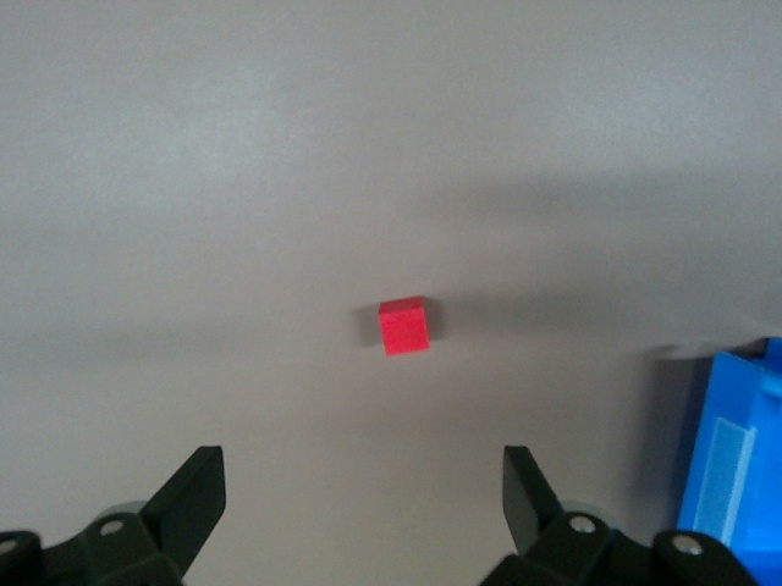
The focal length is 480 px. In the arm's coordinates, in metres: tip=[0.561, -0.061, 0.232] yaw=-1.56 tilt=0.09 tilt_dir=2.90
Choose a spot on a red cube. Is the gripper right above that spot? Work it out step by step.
Red cube: pixel (405, 327)
Where the gripper would land: (387, 332)
Offset right in the image ≈ 0.013 m
Offset up in the image ≈ 0.004 m
Image right, in the arm's axes = (cos(yaw), sin(yaw)) = (cos(-1.56), sin(-1.56)) = (0.011, -1.000)
Image up, in the arm's axes = (-sin(yaw), cos(yaw)) = (1.000, 0.011)
Move = offset right × image right + offset up × image up = 0.013 × (0.011, -1.000) + 0.004 × (1.000, 0.011) = (0.004, -0.013) m
New position = tip + move = (0.561, -0.061) + (0.004, -0.013) = (0.565, -0.074) m
Distance to move = √(0.004² + (-0.013)²) = 0.014 m
Lined up (within 0.02 m)? 0.014 < 0.02, so yes
